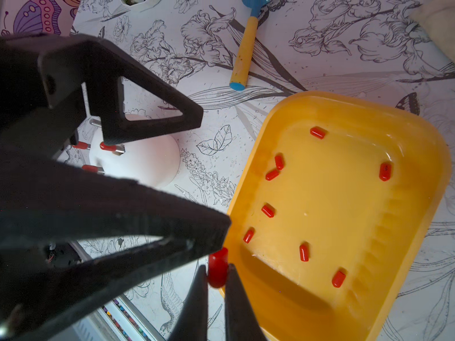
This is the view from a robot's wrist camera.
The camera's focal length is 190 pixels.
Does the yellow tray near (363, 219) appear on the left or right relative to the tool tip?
right

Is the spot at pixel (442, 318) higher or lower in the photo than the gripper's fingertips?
lower

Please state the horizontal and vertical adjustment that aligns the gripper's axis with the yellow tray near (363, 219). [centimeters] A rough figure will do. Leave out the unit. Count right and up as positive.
18, -7

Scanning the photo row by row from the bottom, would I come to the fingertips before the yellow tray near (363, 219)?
yes

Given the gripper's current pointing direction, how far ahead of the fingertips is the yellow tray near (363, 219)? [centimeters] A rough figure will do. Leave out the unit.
12

